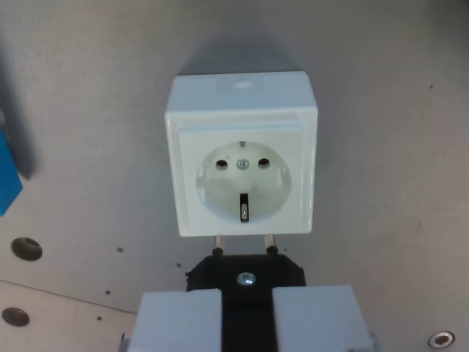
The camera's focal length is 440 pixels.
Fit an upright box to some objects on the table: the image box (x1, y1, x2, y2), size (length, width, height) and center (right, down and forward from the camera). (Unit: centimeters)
white power socket: [166, 72, 318, 237]; [6.1, 5.9, 5.1]; [0.4, -1.2, 20.6] cm

